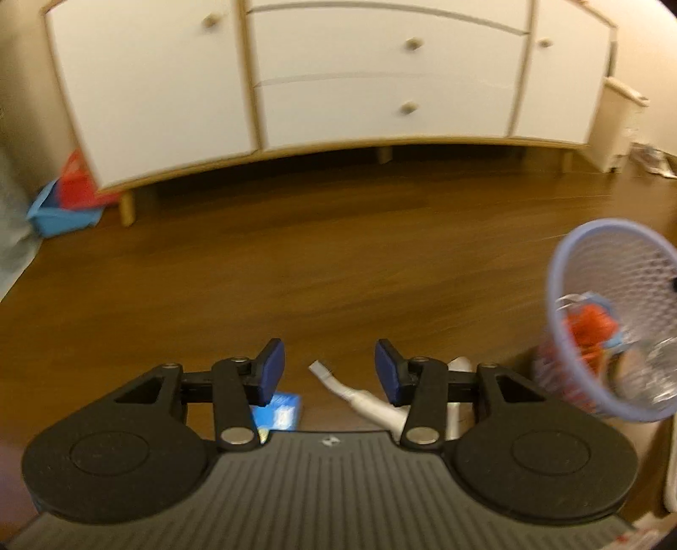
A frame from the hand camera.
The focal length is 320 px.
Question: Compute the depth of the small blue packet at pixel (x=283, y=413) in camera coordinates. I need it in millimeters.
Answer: Looks like 331 mm.

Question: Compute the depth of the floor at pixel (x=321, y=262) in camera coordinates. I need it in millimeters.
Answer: Looks like 513 mm.

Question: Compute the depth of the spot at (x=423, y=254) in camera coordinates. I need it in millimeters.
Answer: Looks like 530 mm.

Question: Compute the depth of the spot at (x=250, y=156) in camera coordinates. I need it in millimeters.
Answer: Looks like 552 mm.

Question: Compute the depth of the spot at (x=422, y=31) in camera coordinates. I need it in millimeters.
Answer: Looks like 429 mm.

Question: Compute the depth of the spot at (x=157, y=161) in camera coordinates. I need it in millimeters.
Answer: Looks like 493 mm.

